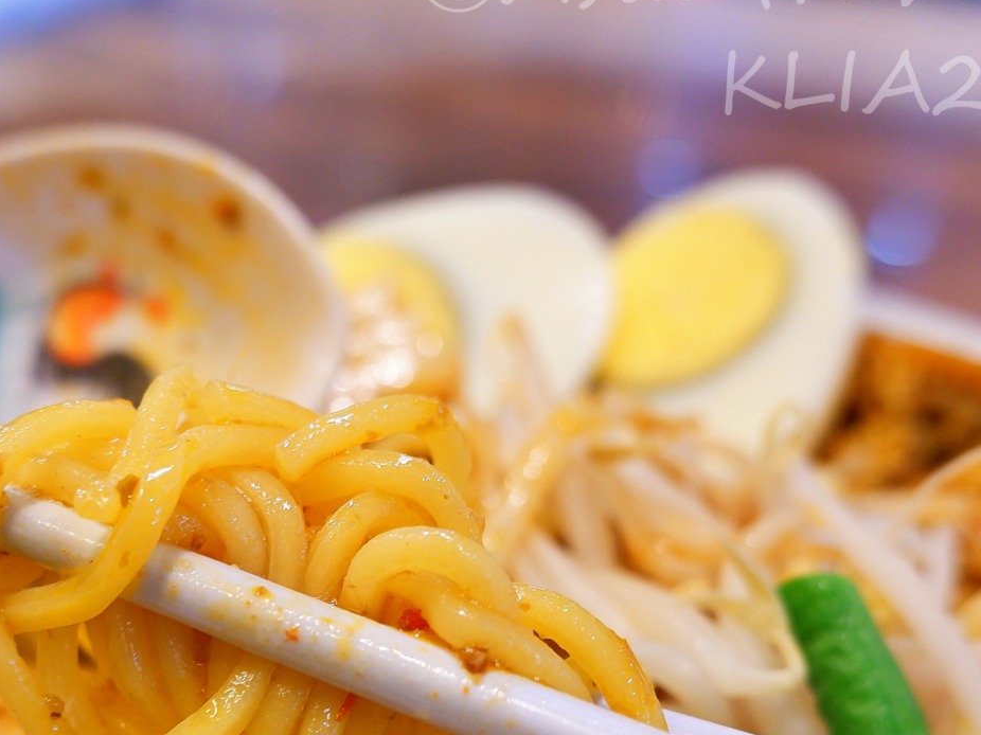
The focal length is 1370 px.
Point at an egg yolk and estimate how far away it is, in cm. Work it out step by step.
Pixel: (691, 293)
Endpoints: (604, 376), (763, 226)
Size in the image = sqrt((763 - 604)**2 + (376 - 226)**2) = 219 px
Actual size ~ 3.1 cm
Depth = focal length * actual size / size in the image = 1370 * 3.1 / 219 = 19.4 cm
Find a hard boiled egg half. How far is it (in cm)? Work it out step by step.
Pixel: (468, 293)
Endpoints: (348, 306), (610, 276)
Size in the image = sqrt((610 - 348)**2 + (306 - 276)**2) = 264 px
Actual size ~ 3.8 cm
Depth = focal length * actual size / size in the image = 1370 * 3.8 / 264 = 19.7 cm
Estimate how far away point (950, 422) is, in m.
0.168
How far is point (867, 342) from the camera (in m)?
0.177
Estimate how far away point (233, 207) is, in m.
0.154
